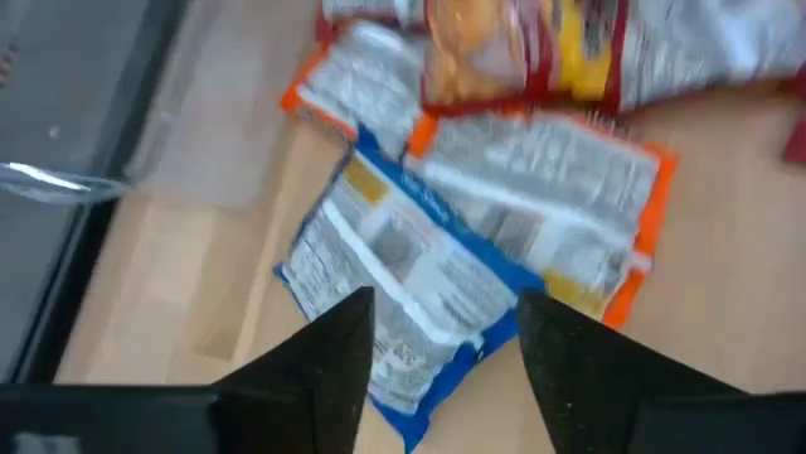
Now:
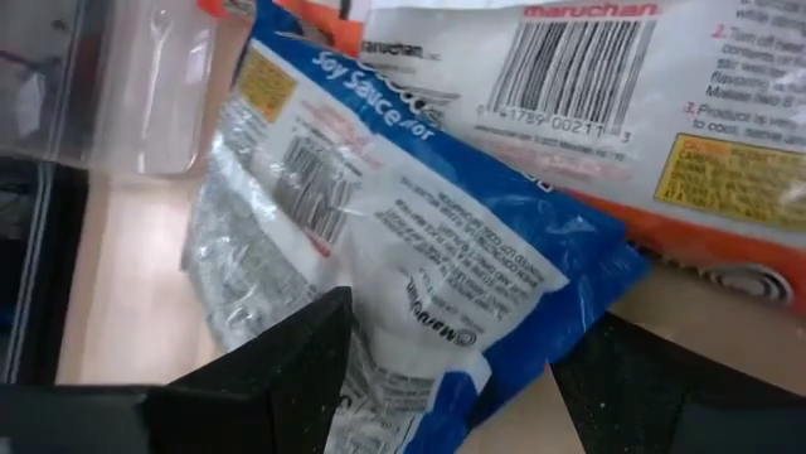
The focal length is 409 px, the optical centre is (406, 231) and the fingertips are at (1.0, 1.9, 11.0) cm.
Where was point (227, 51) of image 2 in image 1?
[289, 134]
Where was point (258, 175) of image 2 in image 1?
[362, 235]
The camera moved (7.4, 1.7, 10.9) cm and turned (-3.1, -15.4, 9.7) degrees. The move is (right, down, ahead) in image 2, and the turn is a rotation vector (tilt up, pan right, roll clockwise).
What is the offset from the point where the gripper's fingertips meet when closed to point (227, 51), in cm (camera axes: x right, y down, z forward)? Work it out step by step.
In image 1: (289, 134)
Lens distortion: small
Without the rotation = (289, 134) rotated by (3.1, 15.4, -9.7) degrees = (385, 127)
Shift in x = 385 - 227 = 158 px
Pixels from centre = 385 - 406 = -21 px
Depth = (focal length · move right - pixels from centre · move ahead) / shift = (409 · 7.4 - (-21) · 10.9) / 158 = (3026.6 - (-228.9)) / 158 = 3255.5 / 158 = 20.6 cm
Right of the camera ≈ -9.1 cm
Down from the camera ≈ -9.2 cm
From the fingertips = (right, down, depth) - fingertips = (-9.1, -9.2, 20.6) - (1.0, 1.9, 11.0) = (-10.1, -11.1, 9.6) cm
Between the fingers? no
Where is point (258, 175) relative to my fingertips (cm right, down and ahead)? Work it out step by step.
In image 1: (362, 235)
Lens distortion: small
Without the rotation = (362, 235) rotated by (3.1, 15.4, -9.7) degrees = (472, 211)
Shift in x = 472 - 258 = 214 px
Pixels from centre = 472 - 406 = 66 px
Depth = (focal length · move right - pixels from centre · move ahead) / shift = (409 · 7.4 - 66 · 10.9) / 214 = (3026.6 - 719.4) / 214 = 2307.2 / 214 = 10.8 cm
Right of the camera = (x - centre x) · depth / focal length = (258 - 406) · 10.8 / 409 = -3.9 cm
Down from the camera = (y - centre y) · depth / focal length = (175 - 231) · 10.8 / 409 = -1.5 cm
From the fingertips = (right, down, depth) - fingertips = (-3.9, -1.5, 10.8) - (1.0, 1.9, 11.0) = (-4.9, -3.4, -0.2) cm
Between the fingers? no
